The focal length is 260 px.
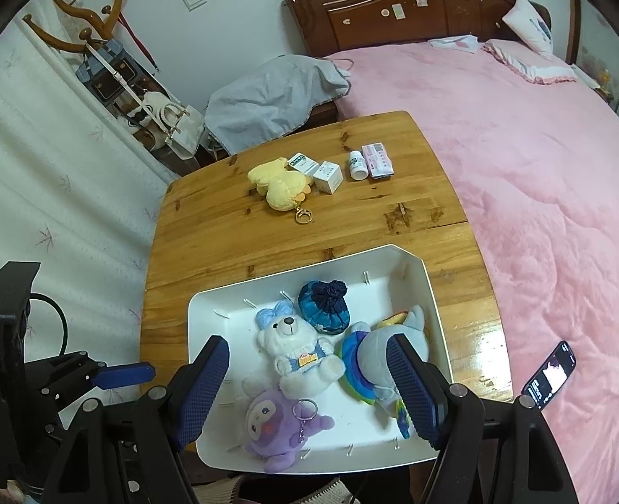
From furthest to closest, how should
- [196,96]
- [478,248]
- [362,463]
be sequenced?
[196,96], [478,248], [362,463]

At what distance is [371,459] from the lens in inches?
8.29

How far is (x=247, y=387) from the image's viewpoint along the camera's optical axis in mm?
340

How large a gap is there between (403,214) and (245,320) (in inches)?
11.95

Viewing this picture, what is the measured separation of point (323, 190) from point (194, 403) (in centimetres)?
42.2

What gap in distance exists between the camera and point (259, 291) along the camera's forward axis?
0.353 meters

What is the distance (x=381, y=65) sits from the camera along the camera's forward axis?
2.701 ft

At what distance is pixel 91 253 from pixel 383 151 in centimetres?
67.3

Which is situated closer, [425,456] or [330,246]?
[425,456]

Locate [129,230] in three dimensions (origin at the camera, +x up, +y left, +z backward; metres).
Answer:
(0.069, 0.510, -0.607)

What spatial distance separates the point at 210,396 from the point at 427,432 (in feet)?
0.271

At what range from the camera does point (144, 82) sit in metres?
0.695

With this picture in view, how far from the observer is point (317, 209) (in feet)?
1.471

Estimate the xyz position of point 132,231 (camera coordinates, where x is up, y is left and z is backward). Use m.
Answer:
(0.067, 0.505, -0.614)

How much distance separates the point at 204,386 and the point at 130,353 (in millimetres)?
585

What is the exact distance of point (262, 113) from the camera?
2.801 feet

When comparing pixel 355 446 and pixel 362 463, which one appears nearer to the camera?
pixel 362 463

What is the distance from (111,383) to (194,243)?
0.394 meters

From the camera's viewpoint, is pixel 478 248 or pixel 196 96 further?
pixel 196 96

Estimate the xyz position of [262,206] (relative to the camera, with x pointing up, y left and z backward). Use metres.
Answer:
(0.088, 0.091, -0.490)

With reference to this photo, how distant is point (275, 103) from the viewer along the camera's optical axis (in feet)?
2.783

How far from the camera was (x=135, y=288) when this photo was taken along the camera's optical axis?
0.580 meters

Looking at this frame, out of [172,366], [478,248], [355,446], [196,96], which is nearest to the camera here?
[355,446]
